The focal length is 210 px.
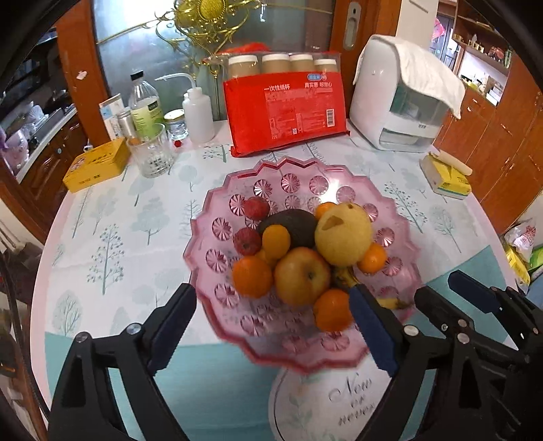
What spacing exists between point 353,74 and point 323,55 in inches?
6.02

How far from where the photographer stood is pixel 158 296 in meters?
0.241

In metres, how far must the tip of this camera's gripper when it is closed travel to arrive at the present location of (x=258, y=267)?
0.083

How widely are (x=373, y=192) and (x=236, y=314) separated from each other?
9.62 inches

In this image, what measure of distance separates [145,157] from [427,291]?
444 millimetres

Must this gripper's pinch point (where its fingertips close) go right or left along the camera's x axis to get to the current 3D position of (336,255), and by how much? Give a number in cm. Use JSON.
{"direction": "right", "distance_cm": 6.9}

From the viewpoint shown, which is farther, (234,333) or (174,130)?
(174,130)

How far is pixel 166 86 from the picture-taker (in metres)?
0.387

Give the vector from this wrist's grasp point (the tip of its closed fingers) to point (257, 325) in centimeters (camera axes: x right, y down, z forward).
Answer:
(-1.3, 6.0, 6.1)

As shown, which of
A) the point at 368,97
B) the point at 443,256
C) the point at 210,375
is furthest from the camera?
the point at 368,97

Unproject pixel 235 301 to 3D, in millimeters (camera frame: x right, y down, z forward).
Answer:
(-36, 74, 209)

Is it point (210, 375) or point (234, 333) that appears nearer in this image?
point (234, 333)

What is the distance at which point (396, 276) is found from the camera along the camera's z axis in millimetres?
217

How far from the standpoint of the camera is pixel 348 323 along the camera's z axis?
184 mm

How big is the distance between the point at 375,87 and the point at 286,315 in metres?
0.490

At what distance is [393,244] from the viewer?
241 mm

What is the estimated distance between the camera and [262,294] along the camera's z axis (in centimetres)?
21.2

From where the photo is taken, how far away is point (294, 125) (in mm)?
376

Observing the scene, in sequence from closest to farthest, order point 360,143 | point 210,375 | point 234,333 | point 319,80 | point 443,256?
point 234,333
point 210,375
point 443,256
point 319,80
point 360,143

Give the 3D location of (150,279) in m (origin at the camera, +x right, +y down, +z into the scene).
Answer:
(-0.169, 0.070, 0.253)

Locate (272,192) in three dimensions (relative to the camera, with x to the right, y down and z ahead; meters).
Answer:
(0.003, -0.054, 0.299)

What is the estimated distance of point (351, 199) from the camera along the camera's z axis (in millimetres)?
291

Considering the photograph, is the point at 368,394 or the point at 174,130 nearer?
the point at 368,394

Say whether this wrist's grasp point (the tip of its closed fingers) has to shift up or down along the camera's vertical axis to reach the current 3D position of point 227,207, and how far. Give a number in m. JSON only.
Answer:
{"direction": "up", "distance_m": 0.064}

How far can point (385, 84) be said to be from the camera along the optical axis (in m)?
0.313

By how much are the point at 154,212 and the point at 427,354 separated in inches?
14.90

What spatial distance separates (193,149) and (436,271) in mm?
542
